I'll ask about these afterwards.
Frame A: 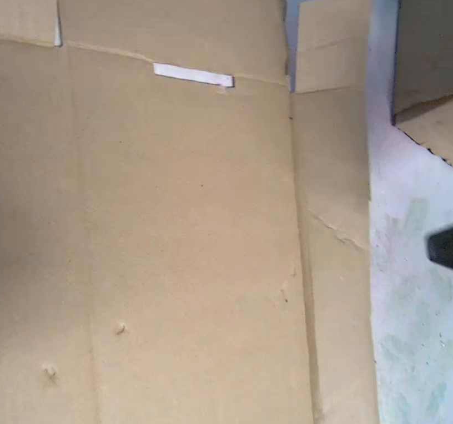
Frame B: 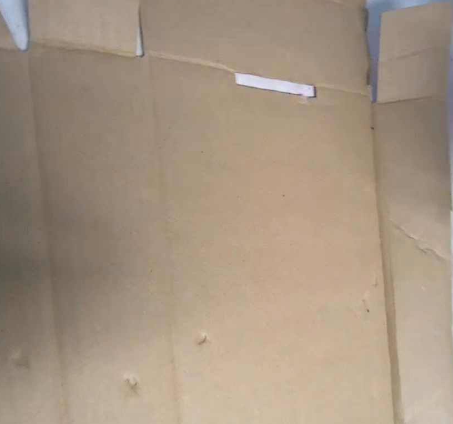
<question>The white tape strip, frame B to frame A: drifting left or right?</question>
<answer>Left</answer>
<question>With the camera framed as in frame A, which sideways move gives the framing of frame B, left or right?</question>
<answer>Left</answer>
